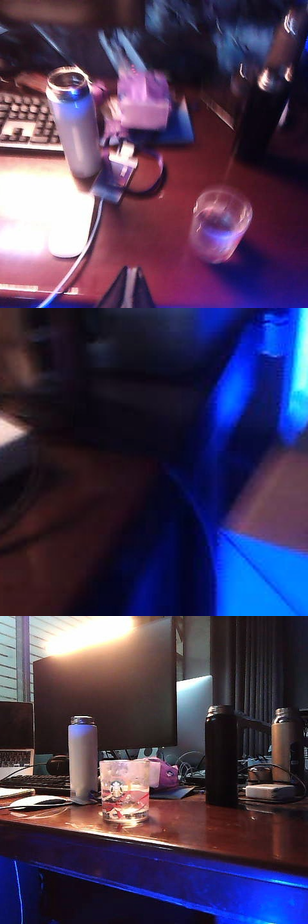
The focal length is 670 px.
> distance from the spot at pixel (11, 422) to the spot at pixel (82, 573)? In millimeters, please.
151
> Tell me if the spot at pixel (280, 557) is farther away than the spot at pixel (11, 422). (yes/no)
no
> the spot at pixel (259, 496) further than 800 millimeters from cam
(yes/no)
no
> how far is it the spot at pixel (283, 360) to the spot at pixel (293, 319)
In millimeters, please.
49
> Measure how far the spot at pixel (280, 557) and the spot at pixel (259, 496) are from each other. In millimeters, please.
46
